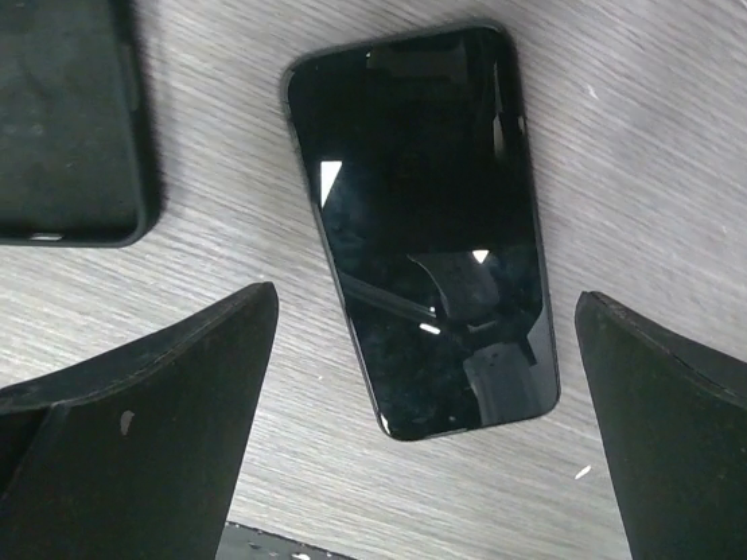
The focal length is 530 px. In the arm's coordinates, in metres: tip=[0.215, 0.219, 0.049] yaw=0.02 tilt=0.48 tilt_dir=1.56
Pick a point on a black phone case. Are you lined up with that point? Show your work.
Black phone case: pixel (78, 168)
Where the gripper would land: (423, 255)
Gap right in the image ≈ -0.107 m
Gap up in the image ≈ 0.030 m
Image right, in the arm's axes = (cos(yaw), sin(yaw)) = (cos(0.02), sin(0.02)) = (1.000, 0.020)
Image up, in the arm's axes = (-sin(yaw), cos(yaw)) = (-0.020, 1.000)
Move = gap right × image right + gap up × image up = -0.107 × (1.000, 0.020) + 0.030 × (-0.020, 1.000) = (-0.108, 0.028) m
Target = tip + move = (0.215, 0.219) + (-0.108, 0.028) = (0.107, 0.247) m
Distance to move = √((-0.108)² + 0.028²) = 0.112 m
Lined up (within 0.02 m)? 0.112 ≥ 0.02, so no
